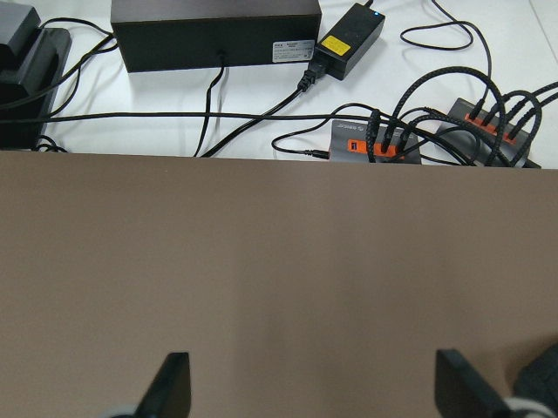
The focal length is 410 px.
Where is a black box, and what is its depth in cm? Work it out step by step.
Location: (161, 34)
Endpoints: (116, 36), (316, 36)
Span in pixels = 316 − 116 = 200 px
Physical span ≈ 22.0 cm
Distance from the camera = focal length × physical span / span in pixels = 410 × 22.0 / 200 = 45.1 cm
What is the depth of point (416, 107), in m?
0.471
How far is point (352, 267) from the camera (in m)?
0.309
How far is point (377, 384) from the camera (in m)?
0.266
